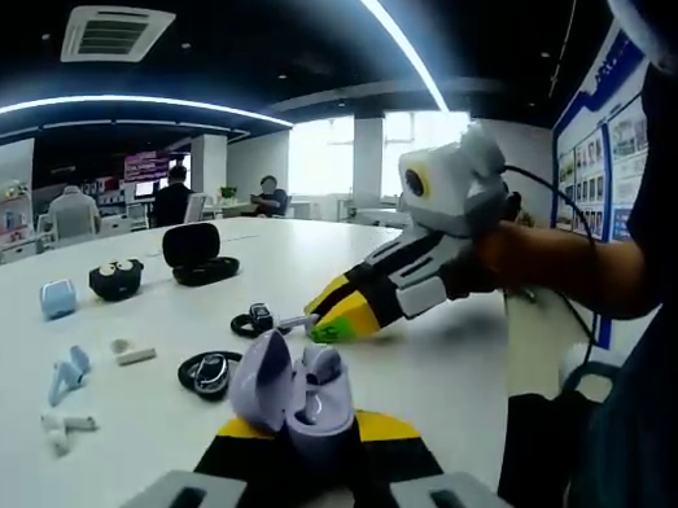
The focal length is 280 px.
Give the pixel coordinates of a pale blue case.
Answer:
[58,297]

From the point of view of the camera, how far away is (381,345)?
18.9 cm

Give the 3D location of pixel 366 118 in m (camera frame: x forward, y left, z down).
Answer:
(4.677, -0.543, -2.541)

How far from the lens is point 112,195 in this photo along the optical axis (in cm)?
414.7

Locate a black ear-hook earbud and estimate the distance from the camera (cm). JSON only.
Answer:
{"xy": [253, 322], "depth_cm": 20.1}

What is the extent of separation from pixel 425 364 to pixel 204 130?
660.3cm

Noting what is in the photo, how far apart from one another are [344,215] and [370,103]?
7.209 ft

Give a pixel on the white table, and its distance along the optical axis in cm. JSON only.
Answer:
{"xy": [441, 368], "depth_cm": 16.0}

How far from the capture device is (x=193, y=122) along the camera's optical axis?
4589 mm

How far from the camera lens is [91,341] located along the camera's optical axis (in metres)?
0.146

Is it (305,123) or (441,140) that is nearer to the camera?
(441,140)

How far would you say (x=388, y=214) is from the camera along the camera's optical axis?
2.435 m

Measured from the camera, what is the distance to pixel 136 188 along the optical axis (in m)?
2.455

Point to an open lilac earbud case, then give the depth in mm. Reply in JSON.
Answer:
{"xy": [285, 388], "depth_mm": 87}

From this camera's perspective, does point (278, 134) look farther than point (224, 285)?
Yes

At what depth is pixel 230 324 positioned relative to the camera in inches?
8.14

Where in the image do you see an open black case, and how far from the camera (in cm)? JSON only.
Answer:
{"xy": [201, 254], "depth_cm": 34.0}

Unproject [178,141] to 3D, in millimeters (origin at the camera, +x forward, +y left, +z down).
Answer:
(5477, 3840, -2864)

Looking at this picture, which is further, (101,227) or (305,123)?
(305,123)

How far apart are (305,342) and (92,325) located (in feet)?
0.666

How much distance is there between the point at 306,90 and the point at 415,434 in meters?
4.776

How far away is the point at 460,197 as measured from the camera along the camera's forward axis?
170mm
